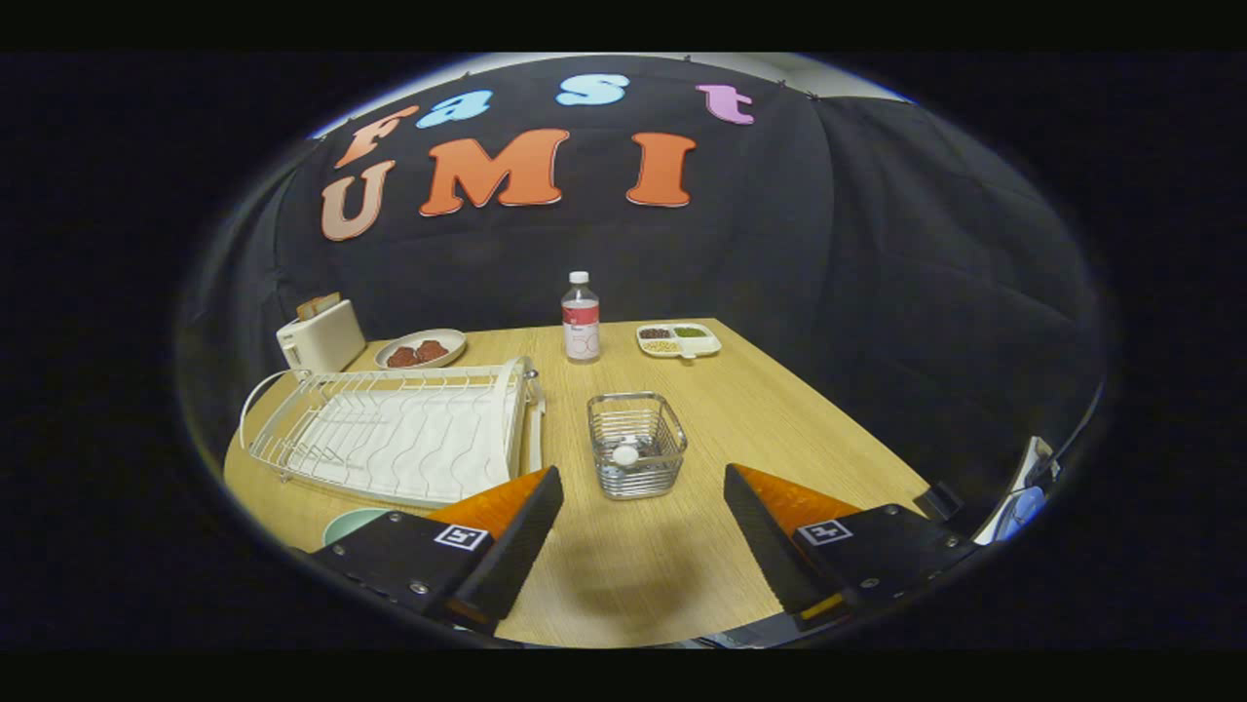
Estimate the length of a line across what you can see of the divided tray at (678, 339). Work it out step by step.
Actual size ~ 16.0 cm
Opposite edges: (637, 341), (720, 341)
Apparent size = 720 - 637 = 83 px
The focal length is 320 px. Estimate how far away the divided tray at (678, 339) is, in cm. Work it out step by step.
Depth = focal length * actual size / apparent size = 320 * 16.0 / 83 = 61.7 cm
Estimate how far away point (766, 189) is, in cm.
64.5
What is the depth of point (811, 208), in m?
0.66
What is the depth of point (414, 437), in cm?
32.4
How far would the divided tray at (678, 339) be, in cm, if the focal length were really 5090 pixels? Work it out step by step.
Depth = focal length * actual size / apparent size = 5090 * 16.0 / 83 = 981.2 cm
